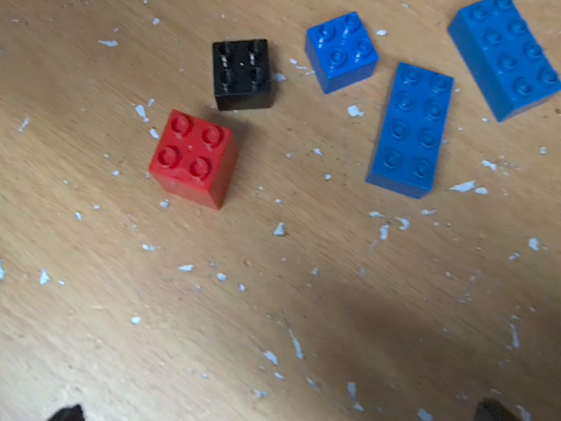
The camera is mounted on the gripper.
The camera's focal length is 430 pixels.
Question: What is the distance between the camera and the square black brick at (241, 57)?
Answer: About 9 in.

